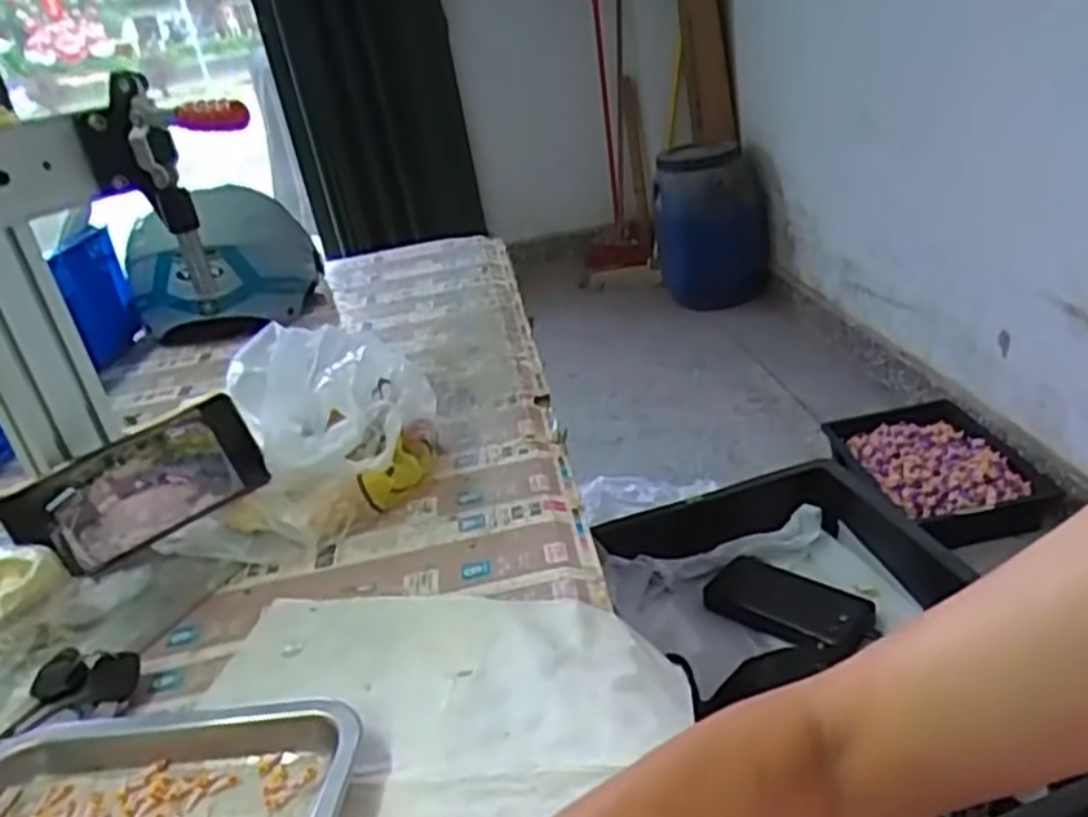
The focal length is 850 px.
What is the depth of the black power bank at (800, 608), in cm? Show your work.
Endpoints: (712, 578), (871, 638)
Physical span ~ 16.6 cm
Span in pixels = sqrt((871 - 712)**2 + (638 - 578)**2) = 170 px
Depth = focal length * physical span / span in pixels = 850 * 16.6 / 170 = 83.0 cm
